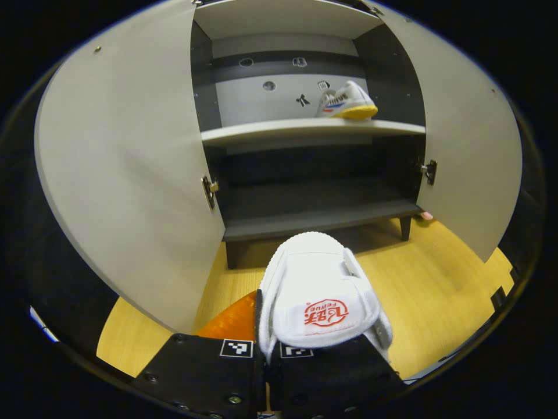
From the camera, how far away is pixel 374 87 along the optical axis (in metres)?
0.384

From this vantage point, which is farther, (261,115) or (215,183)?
(261,115)

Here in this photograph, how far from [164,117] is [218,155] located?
244mm

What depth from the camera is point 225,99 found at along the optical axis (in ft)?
1.398

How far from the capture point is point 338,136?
506 millimetres

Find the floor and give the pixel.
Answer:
(426, 291)

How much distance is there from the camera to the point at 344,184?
0.484 metres

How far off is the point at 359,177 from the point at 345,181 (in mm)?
61

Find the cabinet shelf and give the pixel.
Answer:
(310, 130)

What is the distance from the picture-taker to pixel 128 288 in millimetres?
89

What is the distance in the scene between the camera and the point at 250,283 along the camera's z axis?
14.34 inches

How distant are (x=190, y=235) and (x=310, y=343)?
0.636 feet

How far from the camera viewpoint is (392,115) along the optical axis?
366 mm

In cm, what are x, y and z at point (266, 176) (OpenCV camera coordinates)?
(-3.7, -11.4, 55.0)

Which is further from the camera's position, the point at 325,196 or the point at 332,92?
the point at 325,196

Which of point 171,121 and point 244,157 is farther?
point 244,157

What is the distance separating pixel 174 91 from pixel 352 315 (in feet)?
1.015

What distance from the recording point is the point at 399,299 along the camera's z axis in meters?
0.256

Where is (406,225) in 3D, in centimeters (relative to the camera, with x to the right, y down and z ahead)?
(30.8, 4.2, 37.0)
